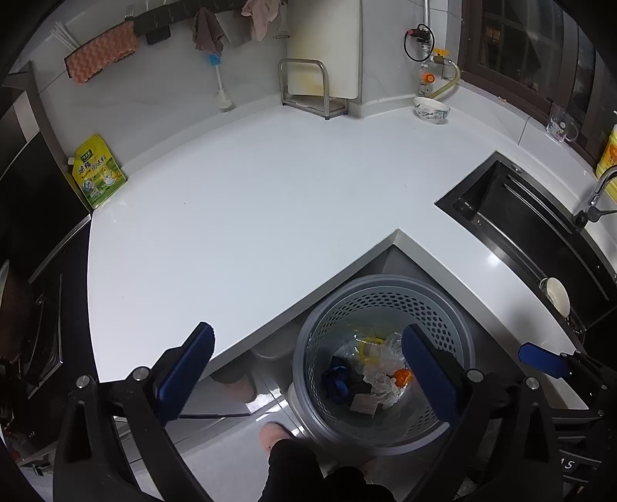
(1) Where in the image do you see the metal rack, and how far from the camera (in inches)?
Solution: column 326, row 91, 19.1 inches
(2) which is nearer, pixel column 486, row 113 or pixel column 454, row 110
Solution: pixel column 486, row 113
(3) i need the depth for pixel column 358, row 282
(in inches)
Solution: 13.5
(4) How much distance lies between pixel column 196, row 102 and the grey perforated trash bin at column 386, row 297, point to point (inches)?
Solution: 26.5
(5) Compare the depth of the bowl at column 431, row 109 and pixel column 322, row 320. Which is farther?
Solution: bowl at column 431, row 109
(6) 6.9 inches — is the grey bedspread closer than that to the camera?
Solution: can't see any grey bedspread
